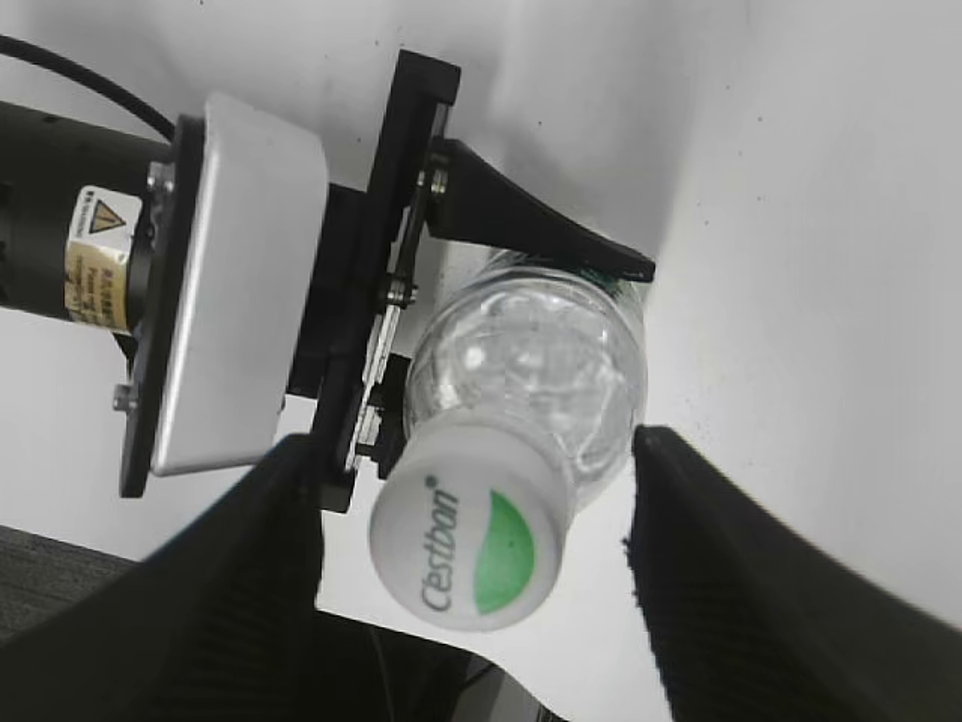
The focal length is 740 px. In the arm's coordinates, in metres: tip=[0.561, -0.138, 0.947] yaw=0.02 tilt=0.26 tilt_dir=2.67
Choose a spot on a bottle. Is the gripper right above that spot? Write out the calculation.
Bottle: at (534, 369)
Spot straight below the gripper: (477, 488)
Error right in the picture ≈ 0.004 m
Error up in the picture ≈ 0.006 m
Picture right, in the arm's axes = (cos(yaw), sin(yaw)) = (cos(0.02), sin(0.02)) = (1.000, 0.020)
Picture up, in the arm's axes = (-sin(yaw), cos(yaw)) = (-0.020, 1.000)
Move = error right × picture right + error up × picture up = 0.004 × (1.000, 0.020) + 0.006 × (-0.020, 1.000) = (0.004, 0.006) m
Target = tip + move = (0.561, -0.138) + (0.004, 0.006) = (0.565, -0.132) m
Length of the move = √(0.004² + 0.006²) = 0.007 m
Lined up (within 0.02 m)? 0.007 < 0.02, so yes
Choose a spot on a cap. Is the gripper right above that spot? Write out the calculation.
Cap: at (468, 539)
Spot straight below the gripper: (477, 488)
Error right in the picture ≈ 0.001 m
Error up in the picture ≈ -0.003 m
Picture right, in the arm's axes = (cos(yaw), sin(yaw)) = (cos(0.02), sin(0.02)) = (1.000, 0.020)
Picture up, in the arm's axes = (-sin(yaw), cos(yaw)) = (-0.020, 1.000)
Move = error right × picture right + error up × picture up = 0.001 × (1.000, 0.020) + (-0.003) × (-0.020, 1.000) = (0.001, -0.003) m
Target = tip + move = (0.561, -0.138) + (0.001, -0.003) = (0.562, -0.141) m
Length of the move = √(0.001² + (-0.003)²) = 0.003 m
Lined up (within 0.02 m)? 0.003 < 0.02, so yes
